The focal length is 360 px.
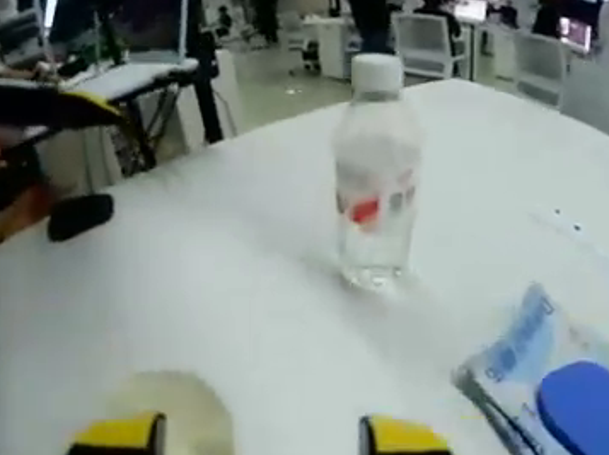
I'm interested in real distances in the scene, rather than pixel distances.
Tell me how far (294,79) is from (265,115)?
146.7 cm

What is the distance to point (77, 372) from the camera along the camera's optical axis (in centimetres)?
22.3

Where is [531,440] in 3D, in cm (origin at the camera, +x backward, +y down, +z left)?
(-15.9, 12.4, -14.6)

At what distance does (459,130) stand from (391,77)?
1.477 ft

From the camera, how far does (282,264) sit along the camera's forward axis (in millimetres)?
319

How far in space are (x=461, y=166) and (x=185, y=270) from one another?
0.39 meters

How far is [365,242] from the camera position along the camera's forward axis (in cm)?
25.8

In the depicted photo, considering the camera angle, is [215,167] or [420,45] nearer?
[215,167]

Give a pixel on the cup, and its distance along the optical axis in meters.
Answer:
[195,447], 0.111 meters

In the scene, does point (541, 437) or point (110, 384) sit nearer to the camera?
point (541, 437)

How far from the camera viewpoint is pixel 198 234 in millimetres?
366

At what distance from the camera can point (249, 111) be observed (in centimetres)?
322.5

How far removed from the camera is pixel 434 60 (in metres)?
2.42

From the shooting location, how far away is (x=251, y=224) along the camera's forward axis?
375 mm

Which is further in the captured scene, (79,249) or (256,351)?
(79,249)

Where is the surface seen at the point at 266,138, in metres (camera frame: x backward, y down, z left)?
(-0.576, -0.147, 0.059)

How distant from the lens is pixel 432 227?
35.3cm

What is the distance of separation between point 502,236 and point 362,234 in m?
0.19
